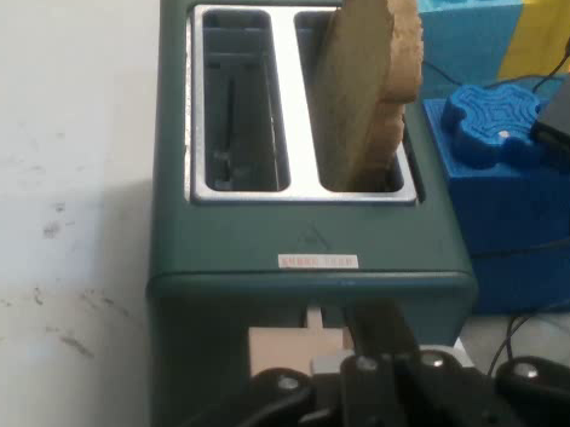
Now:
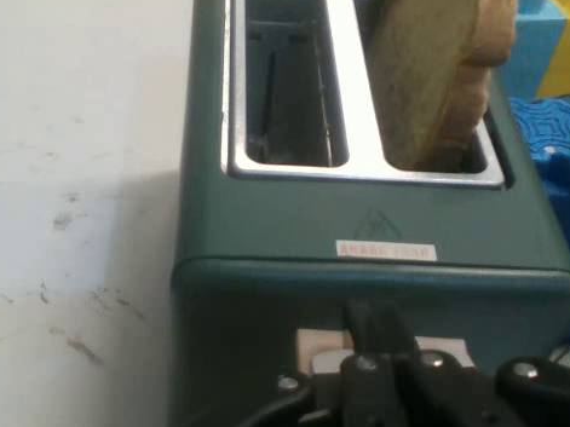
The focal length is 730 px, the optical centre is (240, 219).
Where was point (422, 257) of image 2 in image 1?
[347, 265]
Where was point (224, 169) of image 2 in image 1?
[187, 198]
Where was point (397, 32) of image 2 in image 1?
[335, 63]
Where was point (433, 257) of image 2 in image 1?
[356, 264]
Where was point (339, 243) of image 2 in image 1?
[280, 257]
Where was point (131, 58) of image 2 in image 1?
[107, 72]
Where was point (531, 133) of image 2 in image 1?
[487, 119]
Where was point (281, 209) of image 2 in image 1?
[234, 230]
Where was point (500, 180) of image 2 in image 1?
[413, 197]
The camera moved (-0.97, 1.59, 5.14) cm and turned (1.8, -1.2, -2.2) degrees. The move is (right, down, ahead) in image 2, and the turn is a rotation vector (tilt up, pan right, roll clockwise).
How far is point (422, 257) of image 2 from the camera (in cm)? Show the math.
Match in image 1: (347, 265)
Lens distortion: small
Corrected for the turn = (347, 265) rotated by (-1.8, 1.2, 2.2) degrees = (361, 293)
Shift in x = 361 - 422 = -61 px
Pixels from centre = 361 - 240 = 121 px
Depth = (focal length × move right - pixels from centre × move ahead) / shift = (730 × (-0.97) - 121 × 5.14) / (-61) = (-708.1 - 621.94) / (-61) = -1330.04 / (-61) = 21.8 cm
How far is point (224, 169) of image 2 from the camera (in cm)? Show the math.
Match in image 1: (187, 198)
Lens distortion: small
Corrected for the turn = (187, 198) rotated by (-1.8, 1.2, 2.2) degrees = (203, 219)
Shift in y = 219 - 169 = 50 px
Pixels from centre = 219 - 219 = 0 px
Depth = (focal length × move down - pixels from centre × move ahead) / shift = (730 × 1.59 - 0 × 5.14) / 50 = (1160.7 - 0) / 50 = 1160.7 / 50 = 23.2 cm
